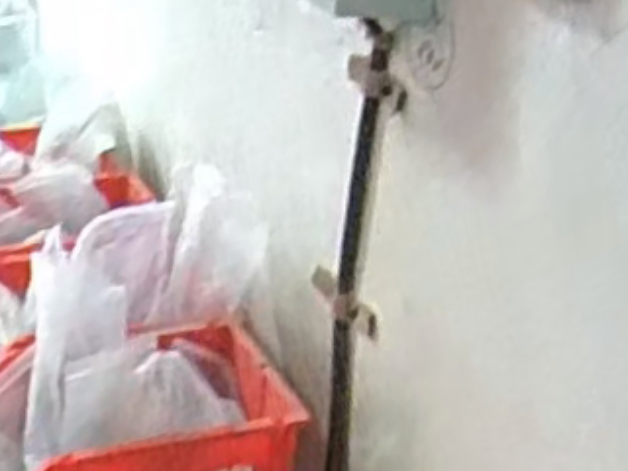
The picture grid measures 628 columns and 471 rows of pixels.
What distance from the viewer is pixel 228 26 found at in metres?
1.41

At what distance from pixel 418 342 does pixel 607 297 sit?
25.1 cm

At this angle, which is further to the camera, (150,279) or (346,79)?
(150,279)

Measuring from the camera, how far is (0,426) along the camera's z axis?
1.14 metres

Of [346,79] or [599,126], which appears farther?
[346,79]

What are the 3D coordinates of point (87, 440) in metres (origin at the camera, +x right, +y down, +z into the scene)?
(-0.201, 0.182, 1.079)

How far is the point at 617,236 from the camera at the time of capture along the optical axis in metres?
0.82

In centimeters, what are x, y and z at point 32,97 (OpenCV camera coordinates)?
(-42.8, -21.0, 186.2)

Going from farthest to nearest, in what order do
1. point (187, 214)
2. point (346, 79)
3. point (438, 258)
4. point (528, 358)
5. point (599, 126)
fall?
point (187, 214)
point (346, 79)
point (438, 258)
point (528, 358)
point (599, 126)

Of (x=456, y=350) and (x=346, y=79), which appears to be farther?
(x=346, y=79)

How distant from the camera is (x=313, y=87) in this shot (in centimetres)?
119.1

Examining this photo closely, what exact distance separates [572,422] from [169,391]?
1.189ft

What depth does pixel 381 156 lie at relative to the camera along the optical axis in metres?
1.09

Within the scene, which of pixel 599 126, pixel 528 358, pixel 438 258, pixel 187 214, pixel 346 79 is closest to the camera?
pixel 599 126

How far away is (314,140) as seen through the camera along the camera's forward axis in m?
1.20

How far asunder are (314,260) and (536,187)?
386 mm

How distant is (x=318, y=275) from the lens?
121.0 centimetres

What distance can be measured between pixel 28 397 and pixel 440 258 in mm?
404

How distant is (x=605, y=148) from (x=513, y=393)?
21.5 centimetres

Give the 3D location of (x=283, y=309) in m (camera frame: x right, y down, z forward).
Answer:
(-0.033, 0.081, 1.336)

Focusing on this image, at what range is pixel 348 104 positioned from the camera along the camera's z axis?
1132 millimetres

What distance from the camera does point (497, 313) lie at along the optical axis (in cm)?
94.5

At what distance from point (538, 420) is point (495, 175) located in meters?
0.19
